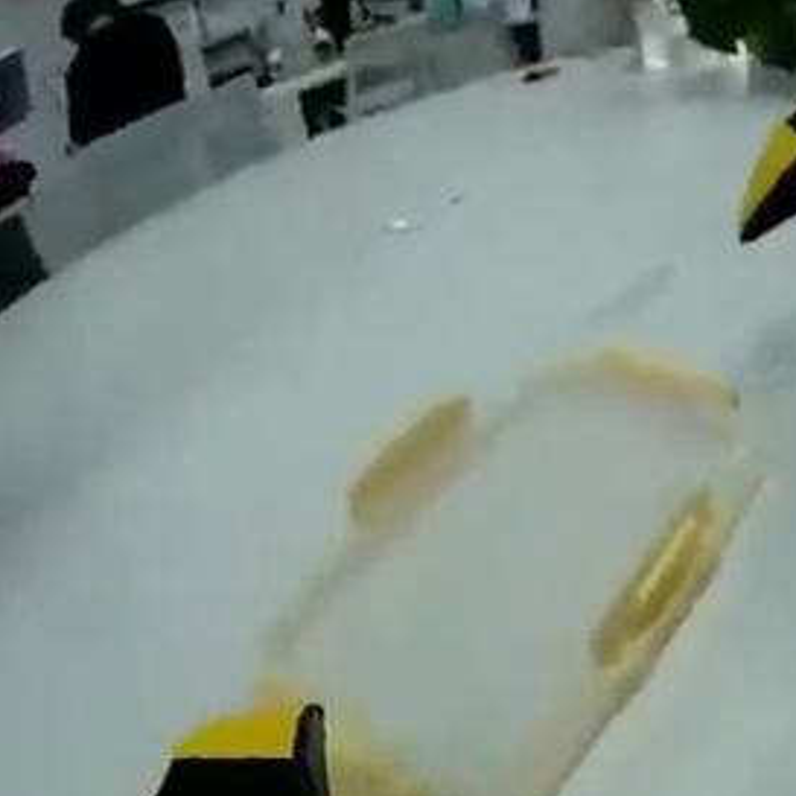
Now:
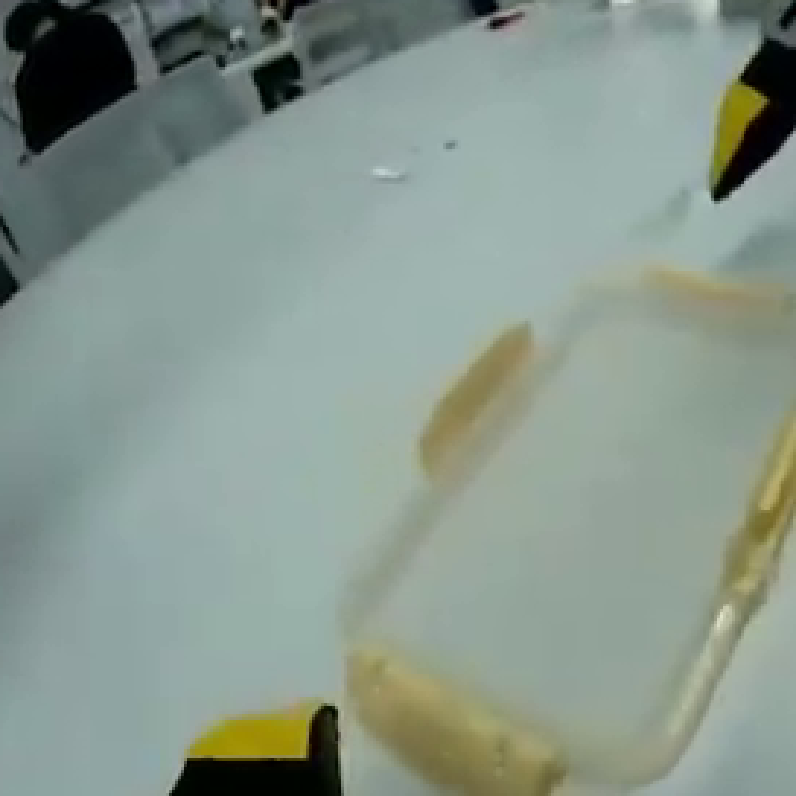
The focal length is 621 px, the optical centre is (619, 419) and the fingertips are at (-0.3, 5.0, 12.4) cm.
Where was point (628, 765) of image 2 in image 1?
out of view
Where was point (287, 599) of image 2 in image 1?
[224, 621]
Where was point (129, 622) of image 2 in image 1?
[94, 617]
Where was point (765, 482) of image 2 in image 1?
[644, 575]
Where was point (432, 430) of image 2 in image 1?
[364, 485]
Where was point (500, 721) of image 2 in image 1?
[379, 763]
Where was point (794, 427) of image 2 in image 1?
[686, 524]
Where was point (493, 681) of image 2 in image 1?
[383, 726]
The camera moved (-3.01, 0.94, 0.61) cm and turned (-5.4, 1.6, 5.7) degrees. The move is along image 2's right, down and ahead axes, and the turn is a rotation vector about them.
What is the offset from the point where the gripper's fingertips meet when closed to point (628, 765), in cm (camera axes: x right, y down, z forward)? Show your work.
Same point in image 1: out of view, so can't triangulate
Depth by eye ≈ 13.3 cm
Right of the camera ≈ 0.2 cm
Down from the camera ≈ 8.3 cm
Offset = (right, down, depth) - fingertips = (0.2, 8.3, 13.3) - (-0.3, 5.0, 12.4) = (0.5, 3.3, 0.9) cm
Is that point where the fingertips would close? no
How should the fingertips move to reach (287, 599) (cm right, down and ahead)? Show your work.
Same point in image 1: (224, 621)
Lens distortion: too large to triangulate
Depth by eye ≈ 17.7 cm
Right of the camera ≈ -10.9 cm
Down from the camera ≈ 5.9 cm
Offset = (right, down, depth) - fingertips = (-10.9, 5.9, 17.7) - (-0.3, 5.0, 12.4) = (-10.6, 0.9, 5.3) cm
Is that point where the fingertips would close? no
